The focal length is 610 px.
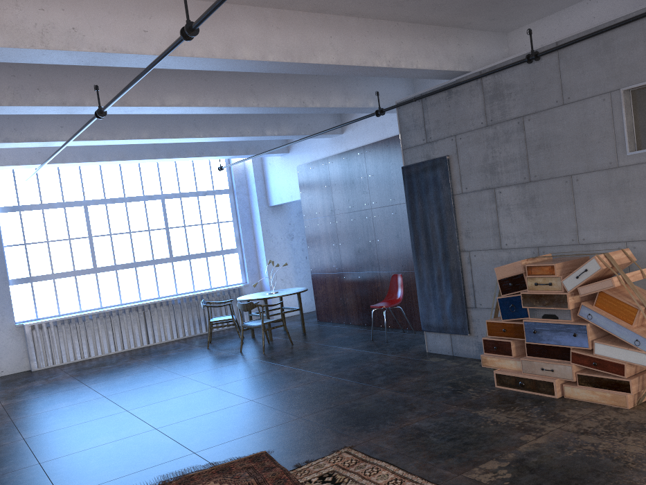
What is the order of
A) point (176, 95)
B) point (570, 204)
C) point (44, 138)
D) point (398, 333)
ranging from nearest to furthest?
point (570, 204) → point (176, 95) → point (44, 138) → point (398, 333)

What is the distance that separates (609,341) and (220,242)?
31.8ft

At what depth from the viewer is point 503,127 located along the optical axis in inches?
263

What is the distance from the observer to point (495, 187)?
6867mm

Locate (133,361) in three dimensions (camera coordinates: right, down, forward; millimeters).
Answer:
(-3274, 2063, 10714)

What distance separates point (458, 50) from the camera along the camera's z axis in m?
7.27

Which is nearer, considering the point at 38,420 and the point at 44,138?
the point at 38,420

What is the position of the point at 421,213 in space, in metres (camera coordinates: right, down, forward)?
(1.27, -0.37, 7.91)

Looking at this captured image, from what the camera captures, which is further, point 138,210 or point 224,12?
point 138,210

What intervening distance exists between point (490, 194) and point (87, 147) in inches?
274

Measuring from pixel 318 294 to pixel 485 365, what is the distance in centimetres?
627

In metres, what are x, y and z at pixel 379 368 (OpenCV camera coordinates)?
(0.70, 1.59, 7.62)

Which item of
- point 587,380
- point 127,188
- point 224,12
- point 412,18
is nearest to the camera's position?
point 587,380

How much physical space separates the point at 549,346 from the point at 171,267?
9030mm

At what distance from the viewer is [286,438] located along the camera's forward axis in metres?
5.49

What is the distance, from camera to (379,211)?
1033 centimetres

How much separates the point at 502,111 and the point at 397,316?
452 centimetres

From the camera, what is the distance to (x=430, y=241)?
7821mm

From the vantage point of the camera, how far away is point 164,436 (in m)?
6.08

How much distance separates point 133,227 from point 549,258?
29.4 feet

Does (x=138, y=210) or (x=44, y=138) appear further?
(x=138, y=210)

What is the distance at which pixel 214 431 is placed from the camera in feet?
19.6

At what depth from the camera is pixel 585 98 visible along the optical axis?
19.1ft
